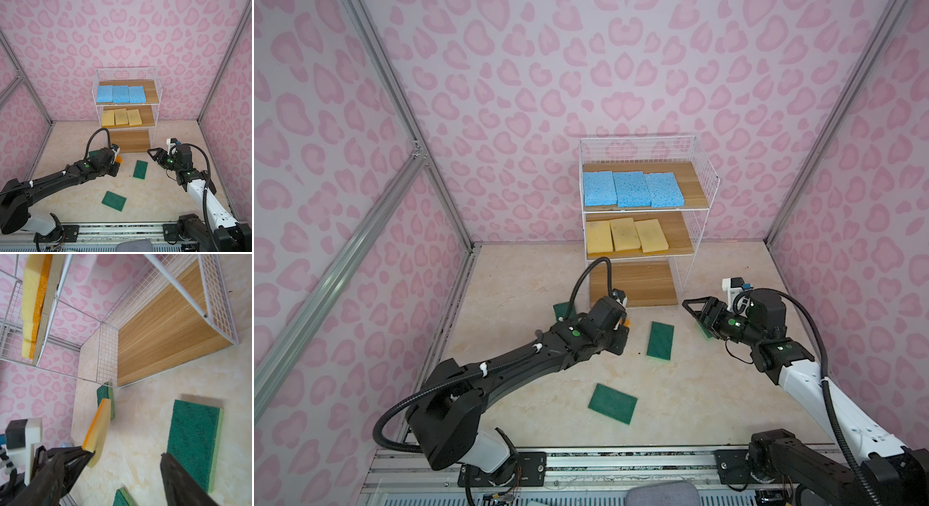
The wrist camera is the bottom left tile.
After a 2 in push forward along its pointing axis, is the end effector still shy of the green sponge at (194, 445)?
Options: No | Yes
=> Yes
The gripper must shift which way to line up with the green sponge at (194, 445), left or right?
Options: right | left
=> right
